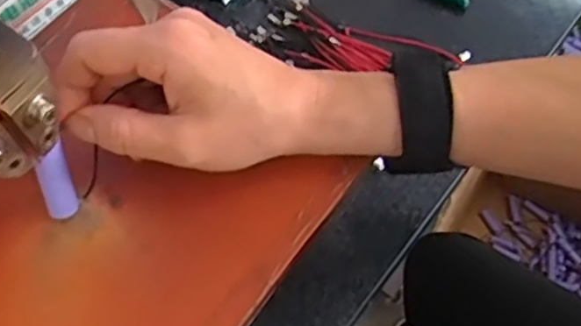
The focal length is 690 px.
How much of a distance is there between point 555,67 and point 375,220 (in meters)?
0.180

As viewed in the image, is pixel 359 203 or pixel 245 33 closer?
pixel 359 203

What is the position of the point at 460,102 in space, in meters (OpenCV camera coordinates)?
(0.079, -0.028, 0.315)

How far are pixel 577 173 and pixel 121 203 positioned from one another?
8.73 inches

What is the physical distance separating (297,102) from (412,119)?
5.3 cm

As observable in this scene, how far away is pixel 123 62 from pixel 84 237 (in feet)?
0.301

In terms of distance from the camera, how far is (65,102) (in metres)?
0.312

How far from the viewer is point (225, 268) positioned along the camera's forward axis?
327 mm

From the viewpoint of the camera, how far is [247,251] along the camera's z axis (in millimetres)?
330

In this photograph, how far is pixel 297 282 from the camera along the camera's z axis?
0.448 metres

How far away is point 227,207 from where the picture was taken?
0.338 meters

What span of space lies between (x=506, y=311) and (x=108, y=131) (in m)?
0.508

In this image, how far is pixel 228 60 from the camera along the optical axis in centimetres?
30.1

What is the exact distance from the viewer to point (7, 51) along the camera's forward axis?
27.0 cm

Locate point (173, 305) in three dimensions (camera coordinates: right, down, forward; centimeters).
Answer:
(-5.2, 6.4, 32.1)

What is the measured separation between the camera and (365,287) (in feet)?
1.452

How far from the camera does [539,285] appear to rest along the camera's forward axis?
0.695 metres

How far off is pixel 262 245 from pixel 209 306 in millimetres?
36

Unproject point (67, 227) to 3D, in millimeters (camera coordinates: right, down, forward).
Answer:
(-107, 30, 340)
